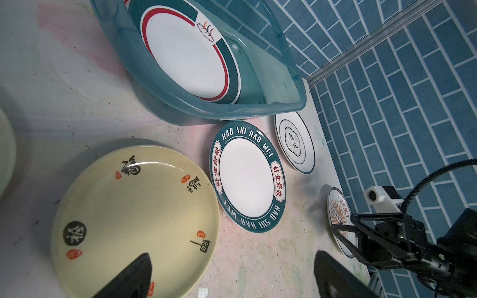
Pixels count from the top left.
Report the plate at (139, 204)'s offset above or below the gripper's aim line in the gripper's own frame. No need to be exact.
It's 3 centimeters down.
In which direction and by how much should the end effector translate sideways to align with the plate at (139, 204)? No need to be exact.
10 centimeters left.
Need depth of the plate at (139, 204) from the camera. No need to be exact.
It's roughly 18 centimeters from the lens.
